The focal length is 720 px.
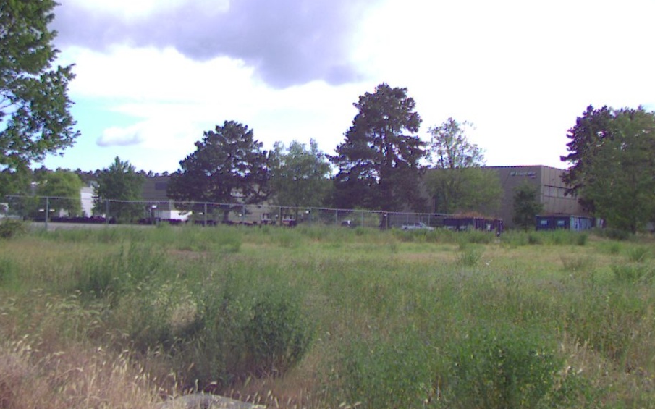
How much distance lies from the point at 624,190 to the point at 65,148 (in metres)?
43.8

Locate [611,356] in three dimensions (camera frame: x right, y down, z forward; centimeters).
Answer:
(287, 151, 789)

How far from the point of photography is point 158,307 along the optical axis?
7.13m

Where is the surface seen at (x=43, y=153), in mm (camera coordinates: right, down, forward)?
(-9933, -1746, 24058)

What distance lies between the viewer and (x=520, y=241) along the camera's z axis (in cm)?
3868

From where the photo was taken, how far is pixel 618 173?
190 ft

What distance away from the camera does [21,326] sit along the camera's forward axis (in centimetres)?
657

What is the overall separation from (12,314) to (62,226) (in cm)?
2268

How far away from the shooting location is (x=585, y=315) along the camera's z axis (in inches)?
344

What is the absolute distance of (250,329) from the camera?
6.32 metres

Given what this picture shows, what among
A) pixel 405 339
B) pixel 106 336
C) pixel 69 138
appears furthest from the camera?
pixel 69 138

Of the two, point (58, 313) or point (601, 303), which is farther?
point (601, 303)

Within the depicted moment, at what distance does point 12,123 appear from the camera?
73.6 ft

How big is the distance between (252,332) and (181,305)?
1.57 meters

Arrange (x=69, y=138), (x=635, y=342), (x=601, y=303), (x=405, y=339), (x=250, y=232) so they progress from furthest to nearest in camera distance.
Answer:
(x=250, y=232)
(x=69, y=138)
(x=601, y=303)
(x=635, y=342)
(x=405, y=339)

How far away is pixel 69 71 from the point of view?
23.6 meters

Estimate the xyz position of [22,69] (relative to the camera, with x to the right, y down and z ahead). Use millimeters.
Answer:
(-10082, -4302, 22697)

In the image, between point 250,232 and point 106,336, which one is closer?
point 106,336

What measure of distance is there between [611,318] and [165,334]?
502 cm

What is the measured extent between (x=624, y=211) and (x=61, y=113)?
46008mm

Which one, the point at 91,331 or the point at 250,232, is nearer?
the point at 91,331

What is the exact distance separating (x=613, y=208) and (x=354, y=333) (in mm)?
57861

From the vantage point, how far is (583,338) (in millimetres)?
8055
